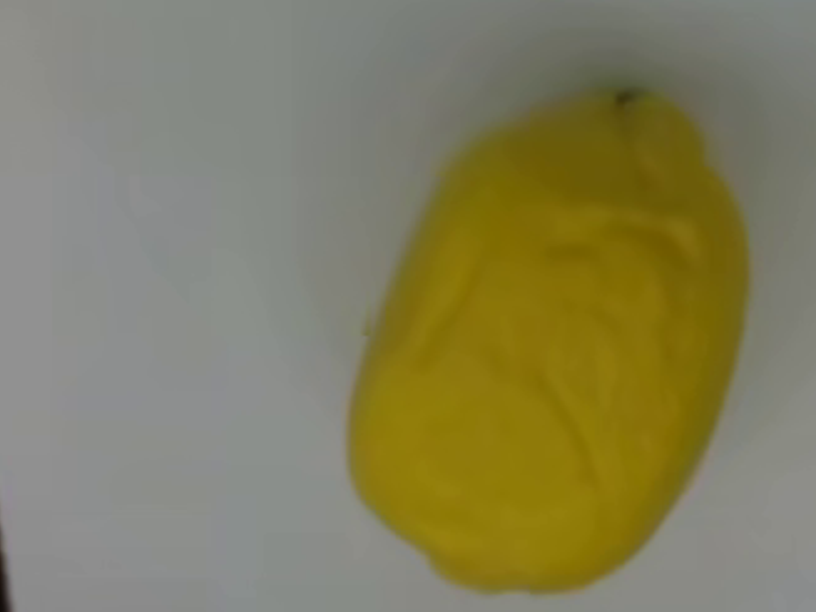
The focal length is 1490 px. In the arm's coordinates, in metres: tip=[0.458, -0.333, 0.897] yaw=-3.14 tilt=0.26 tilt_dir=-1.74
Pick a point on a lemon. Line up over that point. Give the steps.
Lemon: pixel (553, 337)
Going straight down, the gripper lands at: (523, 239)
Offset right in the picture ≈ 0.004 m
Offset up in the picture ≈ -0.014 m
Picture right, in the arm's axes = (cos(yaw), sin(yaw)) = (cos(-3.14), sin(-3.14)) = (-1.000, -0.002)
Picture up, in the arm's axes = (-sin(yaw), cos(yaw)) = (0.002, -1.000)
Move = offset right × picture right + offset up × picture up = 0.004 × (-1.000, -0.002) + (-0.014) × (0.002, -1.000) = (-0.004, 0.014) m
Goal = tip + move = (0.458, -0.333) + (-0.004, 0.014) = (0.454, -0.319) m
Distance to move = √((-0.004)² + 0.014²) = 0.015 m
Lined up before the move (within 0.02 m)? 0.015 < 0.02, so yes
